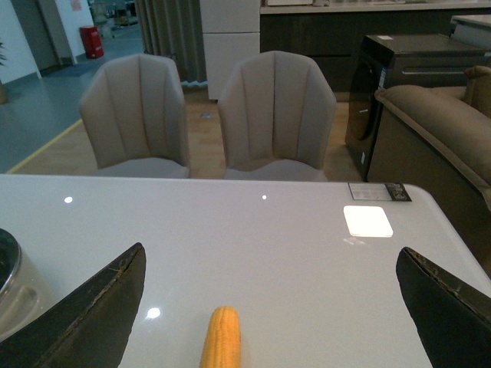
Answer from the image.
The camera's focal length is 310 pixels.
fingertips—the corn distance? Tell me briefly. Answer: Distance from the claw tips to the corn is estimated at 31.6 cm.
